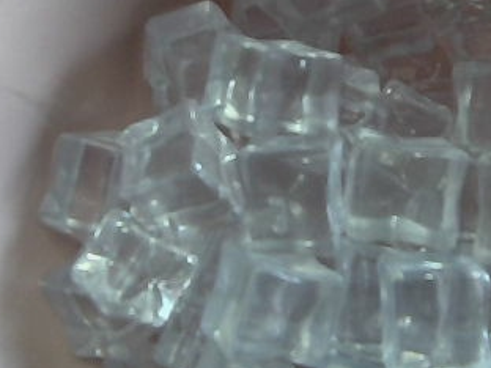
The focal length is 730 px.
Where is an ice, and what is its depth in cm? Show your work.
Position in the image: (436, 298)
Opposite edges: (382, 322), (486, 317)
Size in pixels = √((486 − 382)² + (322 − 317)²) = 104 px
True size ≈ 2.2 cm
Distance = focal length × true size ÷ size in pixels = 730 × 2.2 ÷ 104 = 15.4 cm
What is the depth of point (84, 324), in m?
0.180
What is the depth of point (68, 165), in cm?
17.5
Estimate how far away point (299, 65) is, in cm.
16.4
